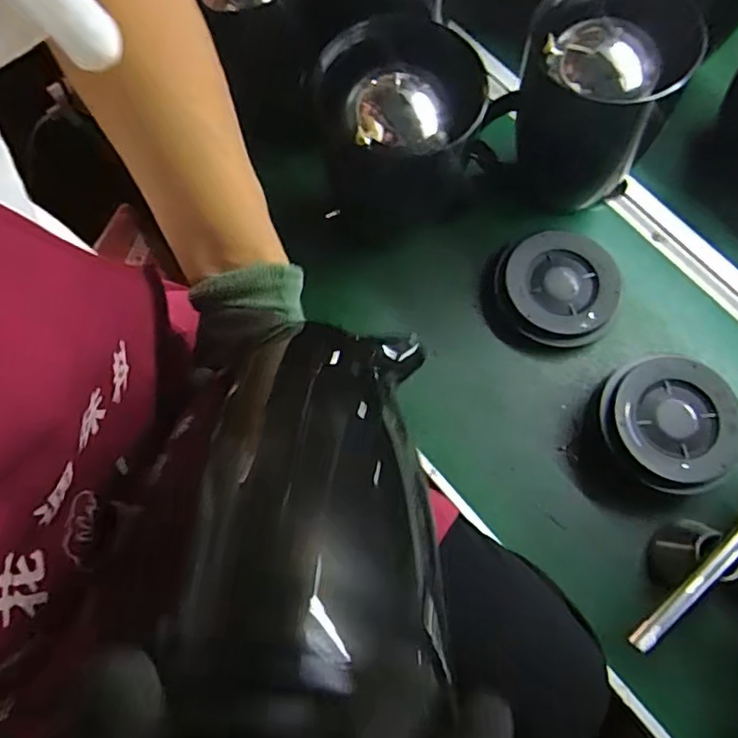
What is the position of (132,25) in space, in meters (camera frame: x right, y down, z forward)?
(-0.119, -0.173, 0.299)

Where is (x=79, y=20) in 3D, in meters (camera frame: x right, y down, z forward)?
(-0.117, -0.141, 0.240)

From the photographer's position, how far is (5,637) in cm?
22.7

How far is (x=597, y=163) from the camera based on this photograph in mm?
569

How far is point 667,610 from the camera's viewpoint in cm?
44.0

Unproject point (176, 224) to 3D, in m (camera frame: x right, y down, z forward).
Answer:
(-0.108, -0.081, 0.333)

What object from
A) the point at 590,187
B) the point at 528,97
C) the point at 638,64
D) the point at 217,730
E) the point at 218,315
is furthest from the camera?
the point at 590,187

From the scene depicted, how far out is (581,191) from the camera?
1.963ft

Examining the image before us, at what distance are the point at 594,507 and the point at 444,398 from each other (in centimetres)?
16.5

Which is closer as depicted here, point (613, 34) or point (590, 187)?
point (613, 34)

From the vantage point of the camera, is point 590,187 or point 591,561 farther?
point 590,187

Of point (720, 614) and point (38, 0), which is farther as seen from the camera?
point (720, 614)

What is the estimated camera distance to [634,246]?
614 mm

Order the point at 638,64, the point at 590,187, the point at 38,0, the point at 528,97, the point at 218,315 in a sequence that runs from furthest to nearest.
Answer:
the point at 590,187, the point at 528,97, the point at 638,64, the point at 218,315, the point at 38,0

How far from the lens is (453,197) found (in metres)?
0.628

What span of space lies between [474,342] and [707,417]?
213 millimetres

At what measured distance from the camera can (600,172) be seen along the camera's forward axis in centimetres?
57.4

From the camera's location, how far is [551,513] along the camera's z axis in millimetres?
528

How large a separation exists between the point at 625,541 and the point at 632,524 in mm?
16

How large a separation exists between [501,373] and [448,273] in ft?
0.379

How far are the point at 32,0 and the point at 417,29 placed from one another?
32.3 centimetres

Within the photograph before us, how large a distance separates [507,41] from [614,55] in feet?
1.015

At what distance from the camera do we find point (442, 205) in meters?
0.630
